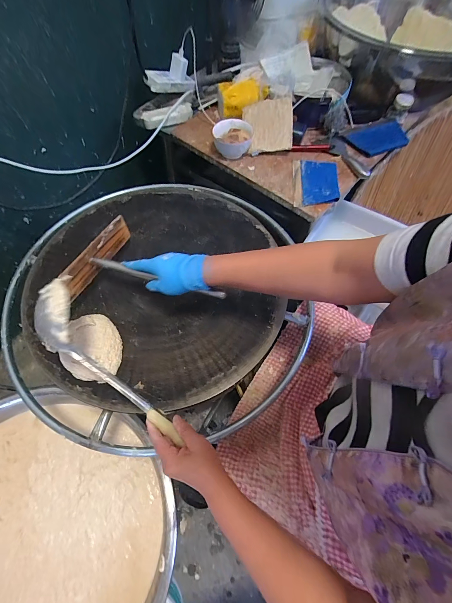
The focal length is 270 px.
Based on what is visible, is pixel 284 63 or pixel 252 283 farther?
pixel 284 63

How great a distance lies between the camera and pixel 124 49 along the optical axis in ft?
3.259

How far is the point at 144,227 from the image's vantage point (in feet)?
2.315

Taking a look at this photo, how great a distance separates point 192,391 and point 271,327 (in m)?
0.208

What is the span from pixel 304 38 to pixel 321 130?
14.84 inches

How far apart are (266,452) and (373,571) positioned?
33.3 cm

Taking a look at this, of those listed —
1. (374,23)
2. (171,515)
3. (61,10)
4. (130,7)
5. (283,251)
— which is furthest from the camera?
(374,23)

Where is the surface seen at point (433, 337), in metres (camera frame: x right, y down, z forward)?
(0.172, 0.032, 0.231)

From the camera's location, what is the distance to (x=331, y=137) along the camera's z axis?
0.920 m

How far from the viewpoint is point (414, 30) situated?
1.133 m

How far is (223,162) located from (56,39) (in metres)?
0.578

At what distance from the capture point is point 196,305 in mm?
587

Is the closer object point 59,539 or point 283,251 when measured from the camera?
point 283,251

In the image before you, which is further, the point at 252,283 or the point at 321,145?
the point at 321,145

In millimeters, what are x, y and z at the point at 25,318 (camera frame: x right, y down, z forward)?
(-432, 42, 566)

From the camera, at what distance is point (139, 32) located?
40.34 inches

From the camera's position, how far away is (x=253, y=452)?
529 millimetres

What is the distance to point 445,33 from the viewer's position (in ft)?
3.768

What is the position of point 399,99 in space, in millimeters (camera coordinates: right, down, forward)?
(517, -591, 913)

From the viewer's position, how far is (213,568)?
0.751 m

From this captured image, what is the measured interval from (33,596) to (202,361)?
59.2 centimetres

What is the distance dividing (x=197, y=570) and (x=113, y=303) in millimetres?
858

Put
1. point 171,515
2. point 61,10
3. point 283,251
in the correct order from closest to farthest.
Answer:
point 283,251 < point 171,515 < point 61,10
